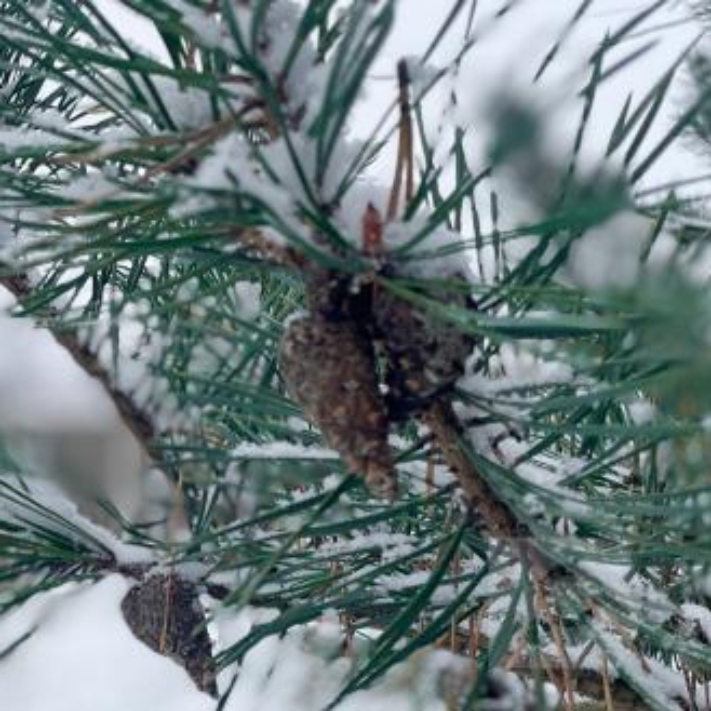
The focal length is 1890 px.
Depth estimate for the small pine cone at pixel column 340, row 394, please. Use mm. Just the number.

423

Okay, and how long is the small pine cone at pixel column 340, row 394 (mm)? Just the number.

45

